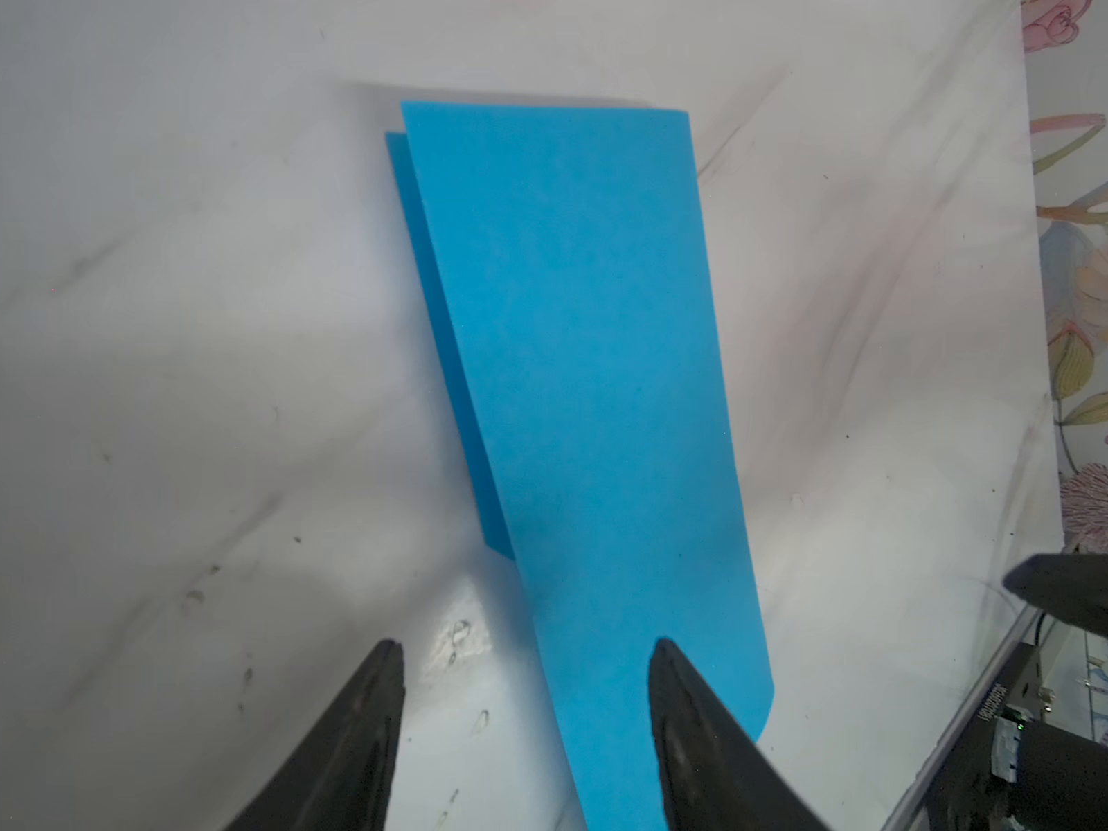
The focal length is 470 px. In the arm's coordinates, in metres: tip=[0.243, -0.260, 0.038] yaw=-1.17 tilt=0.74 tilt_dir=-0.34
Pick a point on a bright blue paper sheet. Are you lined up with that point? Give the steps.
Bright blue paper sheet: pixel (550, 200)
Spot straight below the gripper: (461, 622)
Gap right in the picture ≈ 0.015 m
Gap up in the picture ≈ 0.099 m
Picture right, in the arm's axes = (cos(yaw), sin(yaw)) = (cos(-1.17), sin(-1.17)) = (0.390, -0.921)
Picture up, in the arm's axes = (-sin(yaw), cos(yaw)) = (0.921, 0.390)
Move = gap right × picture right + gap up × picture up = 0.015 × (0.390, -0.921) + 0.099 × (0.921, 0.390) = (0.097, 0.025) m
Goal = tip + move = (0.243, -0.260) + (0.097, 0.025) = (0.340, -0.235) m
Length of the move = √(0.097² + 0.025²) = 0.100 m
Lined up (within 0.02 m)? 0.100 ≥ 0.02, so no
